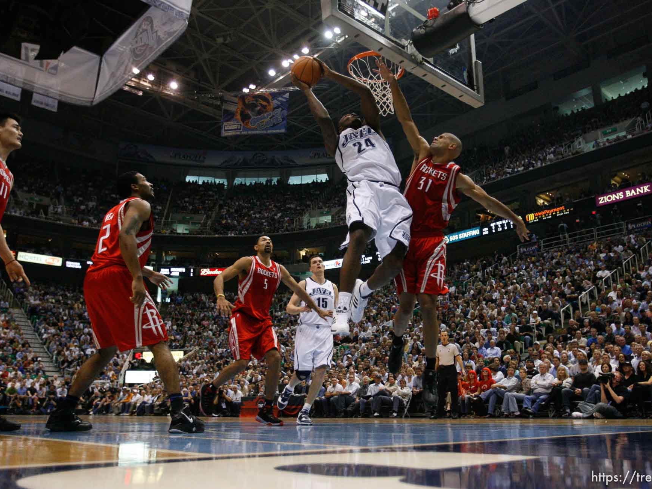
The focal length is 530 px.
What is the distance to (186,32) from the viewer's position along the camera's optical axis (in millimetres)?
22783

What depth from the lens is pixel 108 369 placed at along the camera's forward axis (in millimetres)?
21769

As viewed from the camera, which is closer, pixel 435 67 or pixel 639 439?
pixel 639 439

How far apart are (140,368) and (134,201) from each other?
2084cm

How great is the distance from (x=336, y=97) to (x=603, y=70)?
12.2 meters

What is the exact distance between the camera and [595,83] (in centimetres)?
2379

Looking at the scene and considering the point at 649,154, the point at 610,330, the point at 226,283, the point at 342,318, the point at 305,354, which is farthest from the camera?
the point at 226,283

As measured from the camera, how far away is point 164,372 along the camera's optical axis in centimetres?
359

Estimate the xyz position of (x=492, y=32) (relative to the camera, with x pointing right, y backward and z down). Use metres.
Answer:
(7.01, -22.27, -8.93)

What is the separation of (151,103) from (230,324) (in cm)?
2687

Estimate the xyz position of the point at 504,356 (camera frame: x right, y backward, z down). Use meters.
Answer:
(3.62, -10.73, 2.27)

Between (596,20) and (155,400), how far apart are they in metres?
22.5

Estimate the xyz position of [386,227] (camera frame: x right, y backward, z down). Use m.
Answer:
(0.43, -3.80, -0.12)

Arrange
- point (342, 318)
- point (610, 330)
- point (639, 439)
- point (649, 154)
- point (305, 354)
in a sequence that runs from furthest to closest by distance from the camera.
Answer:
point (649, 154) > point (610, 330) > point (305, 354) > point (342, 318) > point (639, 439)

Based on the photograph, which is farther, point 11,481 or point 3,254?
point 3,254

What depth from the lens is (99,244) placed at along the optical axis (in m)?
3.92

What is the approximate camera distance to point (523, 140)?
81.8 ft

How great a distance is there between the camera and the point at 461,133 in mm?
28650

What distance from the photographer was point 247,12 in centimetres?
2246

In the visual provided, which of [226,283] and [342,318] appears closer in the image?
[342,318]

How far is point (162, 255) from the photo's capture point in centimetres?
3226

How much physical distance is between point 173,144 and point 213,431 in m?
31.7

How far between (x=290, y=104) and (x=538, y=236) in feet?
45.3
